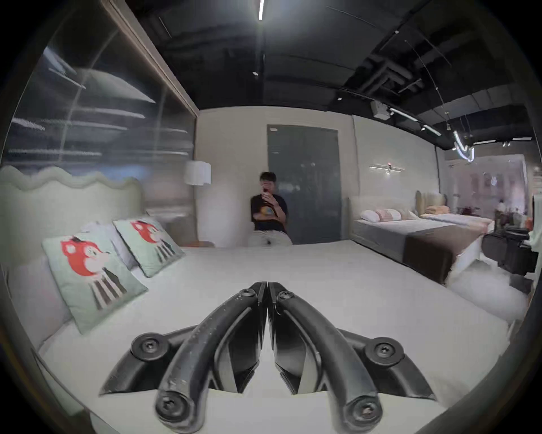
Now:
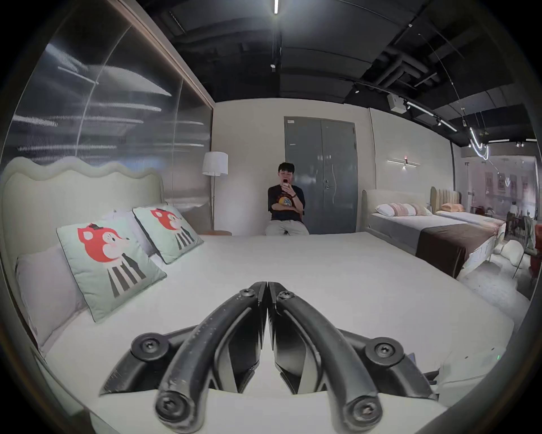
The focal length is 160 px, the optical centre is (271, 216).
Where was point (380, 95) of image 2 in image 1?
[363, 102]
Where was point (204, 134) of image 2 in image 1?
[187, 142]
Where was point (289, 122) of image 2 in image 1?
[272, 130]
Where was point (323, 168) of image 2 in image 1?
[306, 176]
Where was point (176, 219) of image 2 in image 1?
[156, 232]
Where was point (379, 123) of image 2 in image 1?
[362, 130]
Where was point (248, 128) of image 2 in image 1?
[231, 136]
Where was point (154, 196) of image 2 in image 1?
[135, 207]
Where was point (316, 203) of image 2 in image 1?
[300, 211]
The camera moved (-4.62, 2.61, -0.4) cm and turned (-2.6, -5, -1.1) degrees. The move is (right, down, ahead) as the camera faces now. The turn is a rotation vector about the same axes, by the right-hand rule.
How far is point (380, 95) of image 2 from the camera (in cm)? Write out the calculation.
In image 1: (363, 102)
Lens distortion: too large to triangulate
Depth ≈ 248.4 cm
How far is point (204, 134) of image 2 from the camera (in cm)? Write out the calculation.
In image 1: (187, 142)
Lens distortion: too large to triangulate
Depth ≈ 237.9 cm
